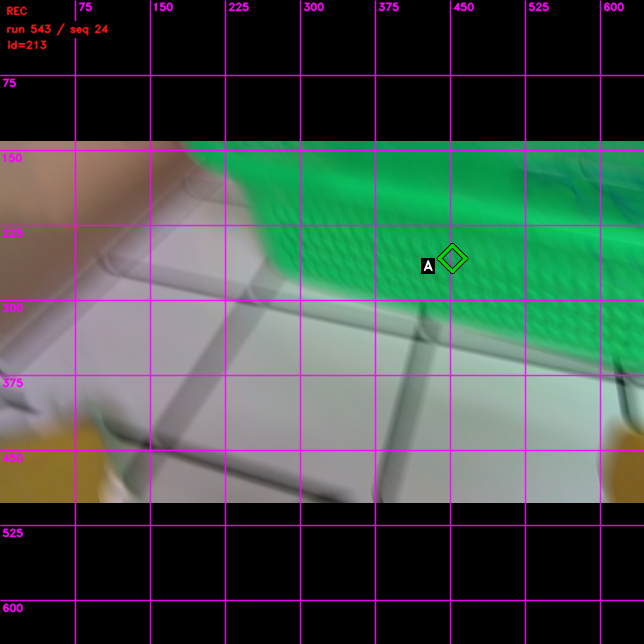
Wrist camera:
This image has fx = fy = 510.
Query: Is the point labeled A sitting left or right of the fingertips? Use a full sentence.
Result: For alignment with the point labeled A, the direction of travel is right.
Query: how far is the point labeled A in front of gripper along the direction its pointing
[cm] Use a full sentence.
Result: Measured along the approach axis, the fingertips are short of the point labeled A by 14.0cm.
